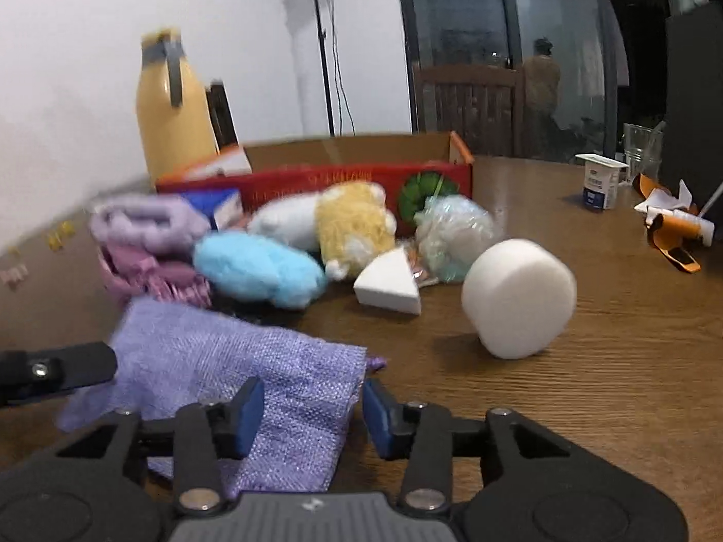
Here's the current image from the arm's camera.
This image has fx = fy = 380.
Someone named the side of the yellow plush at (355, 223) that the fluffy purple roll is on and got it wrong. Which side did they name, right or left? -> Right.
Does a push to the left in the image carry the yellow jug toward or away from the yellow plush at (355, 223)? -> Away from.
Would the fluffy purple roll survive a crop that discards the right half of the image? -> Yes.
When the white round sponge at (519, 297) is pulled away from the yellow jug, which side of the white round sponge at (519, 297) goes first, left or right? -> Right.
If the white round sponge at (519, 297) and the white wedge sponge at (391, 282) exchange spots in this image, where does the white wedge sponge at (391, 282) sit relative to the white round sponge at (519, 297), right or left? -> Right.
